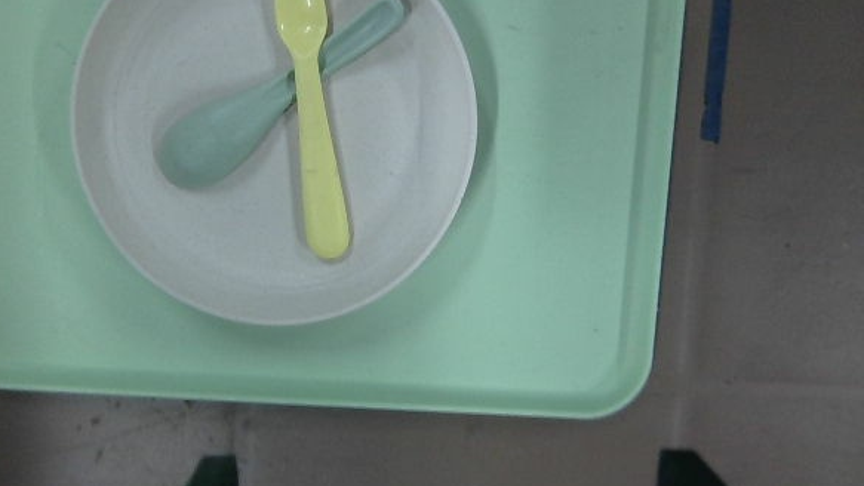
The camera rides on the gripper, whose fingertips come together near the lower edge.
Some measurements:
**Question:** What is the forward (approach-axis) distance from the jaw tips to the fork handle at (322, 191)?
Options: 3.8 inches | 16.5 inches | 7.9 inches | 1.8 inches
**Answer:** 7.9 inches

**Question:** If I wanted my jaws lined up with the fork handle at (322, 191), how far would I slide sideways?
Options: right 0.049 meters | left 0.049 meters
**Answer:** left 0.049 meters

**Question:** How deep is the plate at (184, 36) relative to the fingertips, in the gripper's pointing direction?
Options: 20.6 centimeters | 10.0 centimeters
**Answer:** 20.6 centimeters

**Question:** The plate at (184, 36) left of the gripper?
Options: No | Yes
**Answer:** Yes

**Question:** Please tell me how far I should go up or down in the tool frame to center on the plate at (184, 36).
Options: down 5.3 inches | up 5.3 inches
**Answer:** up 5.3 inches

